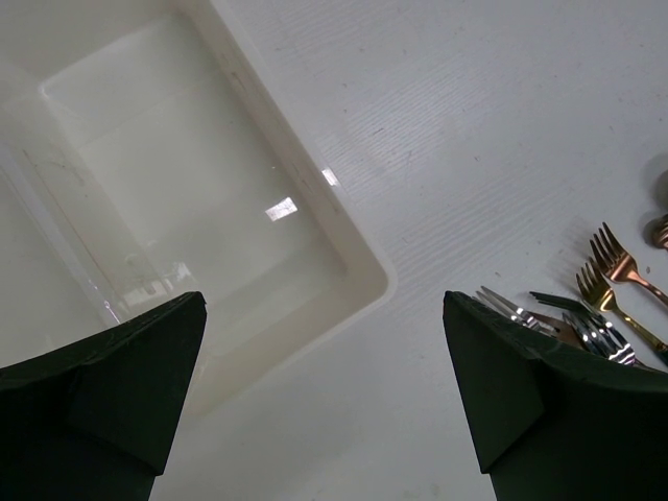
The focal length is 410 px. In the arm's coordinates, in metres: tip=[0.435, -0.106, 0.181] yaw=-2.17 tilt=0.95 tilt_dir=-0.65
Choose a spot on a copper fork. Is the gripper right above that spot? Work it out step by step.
Copper fork: at (616, 263)
Where the gripper would land: (315, 289)
Offset right in the image ≈ 0.243 m
Offset up in the image ≈ 0.018 m
Image right, in the arm's axes = (cos(yaw), sin(yaw)) = (cos(-2.17), sin(-2.17)) = (-0.564, -0.826)
Image up, in the arm's axes = (-sin(yaw), cos(yaw)) = (0.826, -0.564)
Move = offset right * image right + offset up * image up = 0.243 * (-0.564, -0.826) + 0.018 * (0.826, -0.564) = (-0.122, -0.211) m
New position = tip + move = (0.435, -0.106) + (-0.122, -0.211) = (0.313, -0.317) m
Length of the move = sqrt((-0.122)^2 + (-0.211)^2) = 0.244 m
Lined up (within 0.02 m)? 0.244 >= 0.02, so no
